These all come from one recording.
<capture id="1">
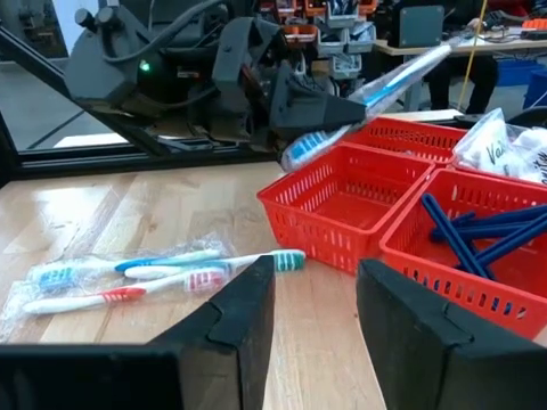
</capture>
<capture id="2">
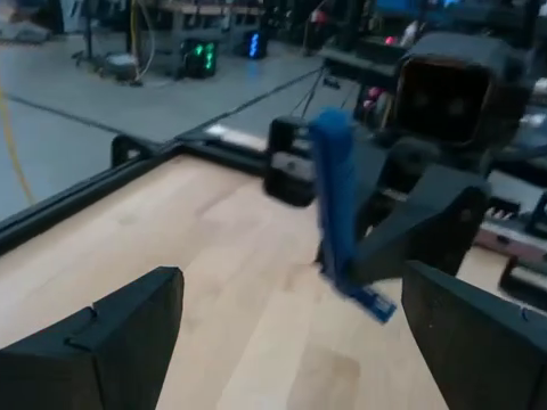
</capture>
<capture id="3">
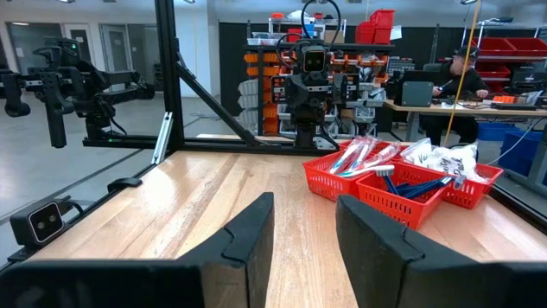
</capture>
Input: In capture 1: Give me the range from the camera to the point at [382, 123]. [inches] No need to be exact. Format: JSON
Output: {"estimate_in": 20}
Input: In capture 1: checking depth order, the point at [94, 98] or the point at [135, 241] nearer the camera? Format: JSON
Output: {"estimate": "point at [94, 98]"}
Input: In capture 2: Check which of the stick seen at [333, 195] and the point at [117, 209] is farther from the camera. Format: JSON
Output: {"estimate": "point at [117, 209]"}
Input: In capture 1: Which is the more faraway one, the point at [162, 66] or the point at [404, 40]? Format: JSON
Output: {"estimate": "point at [404, 40]"}
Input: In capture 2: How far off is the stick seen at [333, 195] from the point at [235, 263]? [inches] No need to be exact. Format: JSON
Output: {"estimate_in": 11}
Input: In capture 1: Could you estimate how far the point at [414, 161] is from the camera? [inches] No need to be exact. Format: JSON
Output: {"estimate_in": 15}
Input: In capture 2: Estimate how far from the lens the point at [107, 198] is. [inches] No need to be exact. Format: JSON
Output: {"estimate_in": 18}
